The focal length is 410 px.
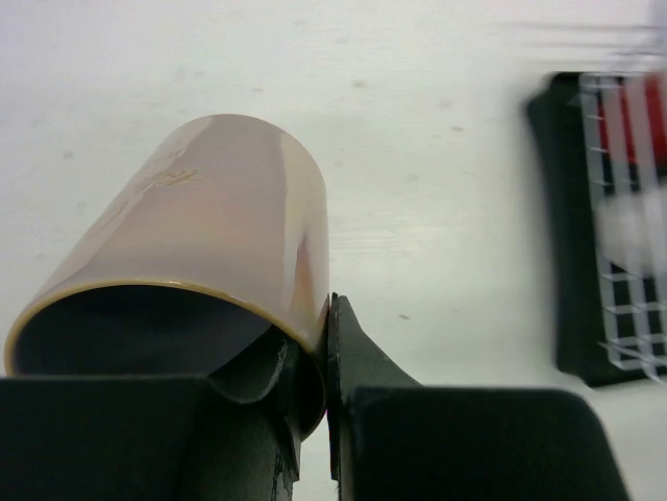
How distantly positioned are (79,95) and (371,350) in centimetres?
38.7

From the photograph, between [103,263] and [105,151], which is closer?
[103,263]

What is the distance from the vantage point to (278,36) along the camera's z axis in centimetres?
38.9

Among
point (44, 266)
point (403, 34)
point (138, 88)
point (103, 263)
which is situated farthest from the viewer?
point (403, 34)

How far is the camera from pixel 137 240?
99 mm

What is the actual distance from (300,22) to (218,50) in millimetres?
85

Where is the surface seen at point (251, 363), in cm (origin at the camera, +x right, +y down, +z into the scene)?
(-1.9, 2.4, 8.8)

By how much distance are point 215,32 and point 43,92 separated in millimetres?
159

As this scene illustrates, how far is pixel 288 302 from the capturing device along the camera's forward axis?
0.335 feet

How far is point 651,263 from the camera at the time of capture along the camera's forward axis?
14.49 inches

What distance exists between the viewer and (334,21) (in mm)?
400

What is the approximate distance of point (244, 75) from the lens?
1.248 ft

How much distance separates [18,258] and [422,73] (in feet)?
1.333

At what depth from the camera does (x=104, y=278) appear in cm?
8.9

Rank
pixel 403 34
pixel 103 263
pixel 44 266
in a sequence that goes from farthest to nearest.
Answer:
pixel 403 34, pixel 44 266, pixel 103 263

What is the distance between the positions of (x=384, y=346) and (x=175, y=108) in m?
0.291

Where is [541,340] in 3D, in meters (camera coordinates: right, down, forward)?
(0.204, 0.088, 0.409)

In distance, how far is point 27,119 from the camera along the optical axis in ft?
1.133

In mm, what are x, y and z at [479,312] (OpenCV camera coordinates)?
(138, 58, 401)

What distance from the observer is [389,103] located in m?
0.402

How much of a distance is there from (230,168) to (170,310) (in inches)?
2.18

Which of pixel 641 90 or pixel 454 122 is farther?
pixel 454 122

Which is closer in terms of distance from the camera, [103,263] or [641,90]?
[103,263]
